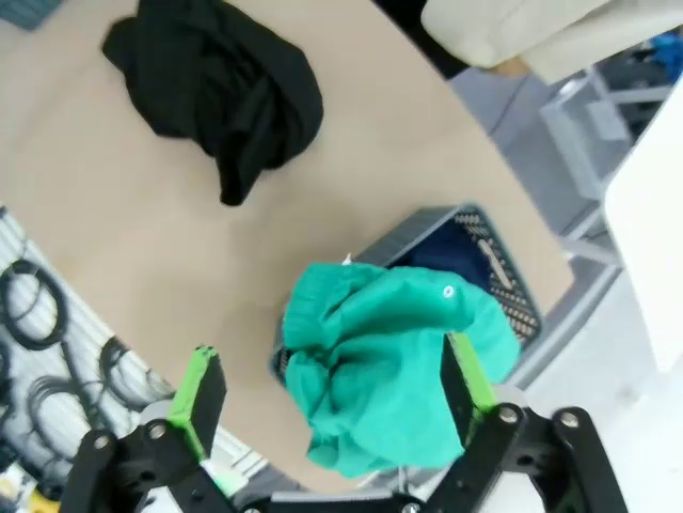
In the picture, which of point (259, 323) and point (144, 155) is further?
point (259, 323)

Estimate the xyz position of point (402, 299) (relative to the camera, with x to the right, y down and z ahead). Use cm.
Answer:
(5.7, 3.3, 35.8)

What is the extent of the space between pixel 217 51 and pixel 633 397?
5.519 ft

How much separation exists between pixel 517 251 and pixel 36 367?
36.68 inches

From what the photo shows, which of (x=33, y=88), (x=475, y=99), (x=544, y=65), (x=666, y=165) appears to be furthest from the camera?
(x=475, y=99)

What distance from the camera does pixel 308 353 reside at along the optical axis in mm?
398

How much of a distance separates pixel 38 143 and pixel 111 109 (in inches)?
5.08

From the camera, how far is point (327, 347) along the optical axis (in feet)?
1.290

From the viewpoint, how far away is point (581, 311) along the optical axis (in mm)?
1681

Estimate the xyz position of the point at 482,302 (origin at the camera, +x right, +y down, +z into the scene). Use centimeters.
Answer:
(14.4, 3.9, 37.9)

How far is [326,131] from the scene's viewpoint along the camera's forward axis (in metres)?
0.491

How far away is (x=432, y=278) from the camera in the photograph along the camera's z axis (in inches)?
13.92

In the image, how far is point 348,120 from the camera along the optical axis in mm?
492

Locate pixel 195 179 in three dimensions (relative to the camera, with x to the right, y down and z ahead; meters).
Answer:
(-0.189, -0.110, 0.471)

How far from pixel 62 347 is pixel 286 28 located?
2.143 ft

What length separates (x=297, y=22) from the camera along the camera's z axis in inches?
17.76

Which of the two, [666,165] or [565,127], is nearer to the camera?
[666,165]

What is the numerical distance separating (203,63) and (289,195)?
0.659 feet

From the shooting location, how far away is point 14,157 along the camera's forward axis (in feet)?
1.339

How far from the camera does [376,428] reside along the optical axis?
0.336 meters

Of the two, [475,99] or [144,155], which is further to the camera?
[475,99]

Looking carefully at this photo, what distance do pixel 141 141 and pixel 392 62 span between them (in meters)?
0.354

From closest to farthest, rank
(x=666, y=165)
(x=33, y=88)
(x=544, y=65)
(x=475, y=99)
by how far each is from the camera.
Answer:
(x=33, y=88) < (x=544, y=65) < (x=666, y=165) < (x=475, y=99)
